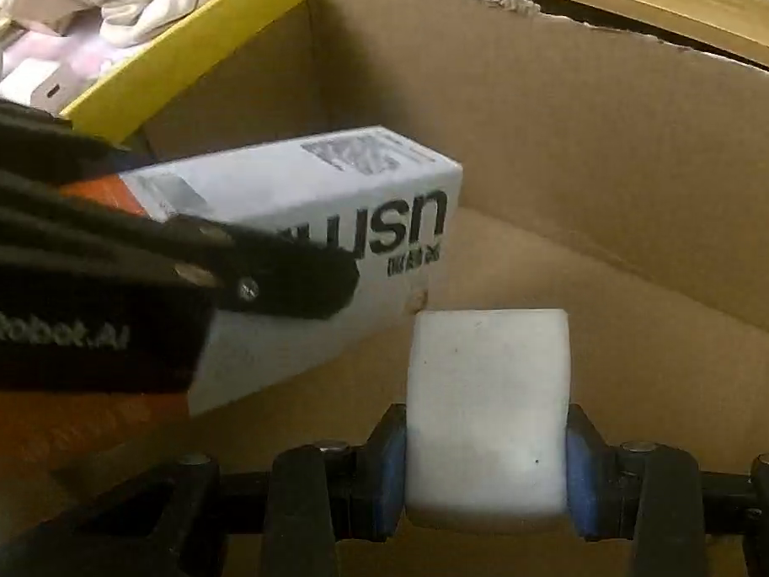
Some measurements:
Q1. What's the actual width across the white sponge block? (Unit: cm)
A1. 3.3 centimeters

Q2. Give me the depth of the carton located at (672, 197). (Unit: cm)
A2. 22.7 centimeters

